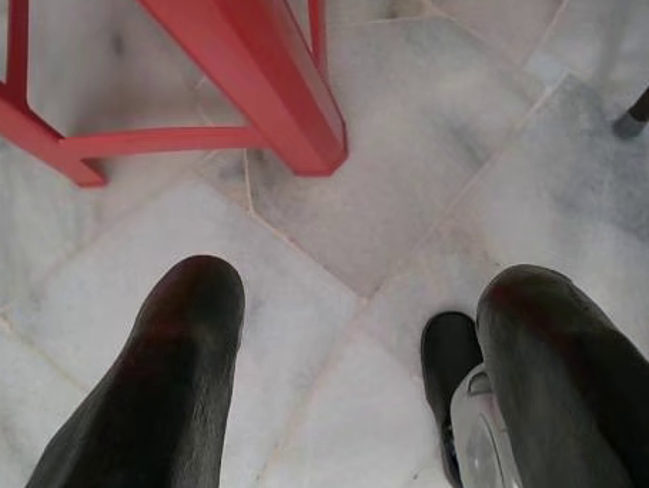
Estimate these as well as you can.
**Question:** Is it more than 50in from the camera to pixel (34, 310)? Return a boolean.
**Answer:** false

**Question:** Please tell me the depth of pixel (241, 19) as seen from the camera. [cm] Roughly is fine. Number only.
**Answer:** 37

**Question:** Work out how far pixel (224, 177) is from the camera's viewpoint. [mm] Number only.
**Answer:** 693

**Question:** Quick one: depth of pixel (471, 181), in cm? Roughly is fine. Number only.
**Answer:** 66

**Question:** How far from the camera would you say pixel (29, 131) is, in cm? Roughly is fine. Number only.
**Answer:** 54

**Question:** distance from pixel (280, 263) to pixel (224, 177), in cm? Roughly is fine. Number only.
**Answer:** 12

